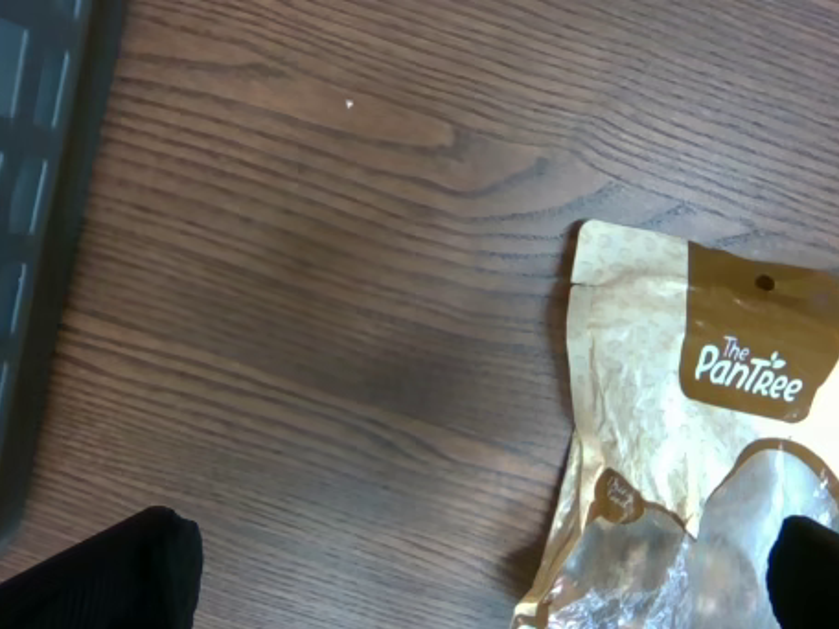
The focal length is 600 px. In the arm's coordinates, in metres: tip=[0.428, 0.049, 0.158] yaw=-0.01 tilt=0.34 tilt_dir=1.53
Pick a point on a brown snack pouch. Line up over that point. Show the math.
Brown snack pouch: at (746, 359)
Where the gripper would land: (470, 366)
Error right in the image ≈ 0.106 m
Error up in the image ≈ 0.010 m
Image right, in the arm's axes = (cos(yaw), sin(yaw)) = (cos(-0.01), sin(-0.01)) = (1.000, -0.010)
Image up, in the arm's axes = (-sin(yaw), cos(yaw)) = (0.010, 1.000)
Move = error right · image right + error up · image up = 0.106 · (1.000, -0.010) + 0.010 · (0.010, 1.000) = (0.106, 0.009) m
New position = tip + move = (0.428, 0.049) + (0.106, 0.009) = (0.534, 0.058) m
Distance to move = √(0.106² + 0.009²) = 0.106 m
Lined up already (within 0.02 m)? 0.106 ≥ 0.02, so no
